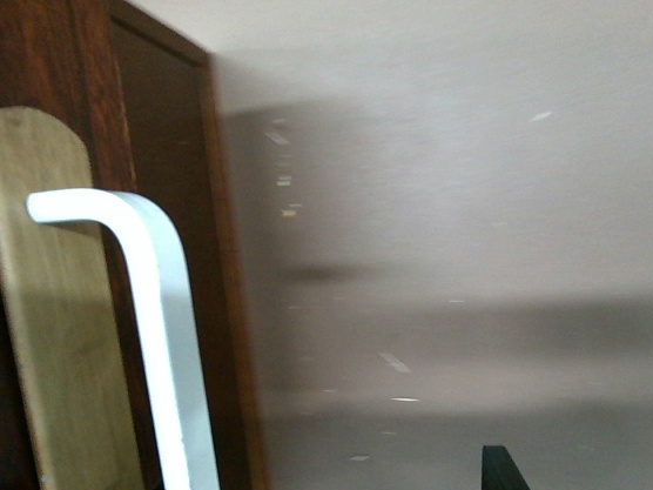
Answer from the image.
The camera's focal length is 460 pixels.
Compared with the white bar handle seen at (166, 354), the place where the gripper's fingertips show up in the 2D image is lower.
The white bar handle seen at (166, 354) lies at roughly 110 millimetres from the camera.
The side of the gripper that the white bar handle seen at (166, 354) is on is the left.
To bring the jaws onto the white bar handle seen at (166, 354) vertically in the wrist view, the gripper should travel 51 millimetres up.
